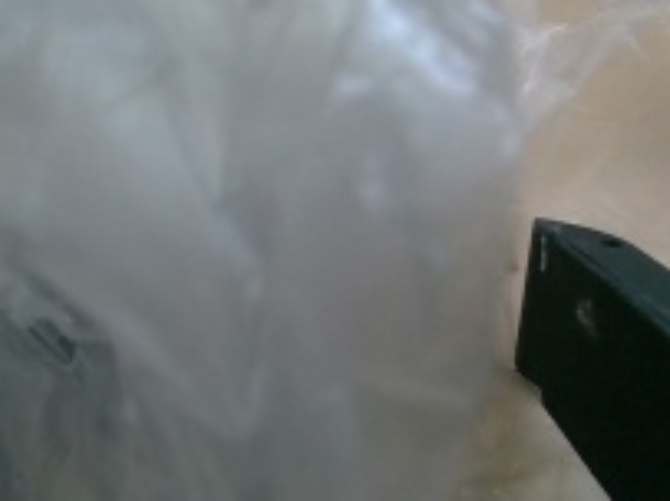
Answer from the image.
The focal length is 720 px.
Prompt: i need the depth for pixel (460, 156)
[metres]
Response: 0.113

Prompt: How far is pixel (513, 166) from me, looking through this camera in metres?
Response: 0.111

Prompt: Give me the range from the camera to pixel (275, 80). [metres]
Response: 0.121

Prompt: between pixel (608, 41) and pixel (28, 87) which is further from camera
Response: pixel (608, 41)

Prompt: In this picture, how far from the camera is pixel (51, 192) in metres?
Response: 0.091

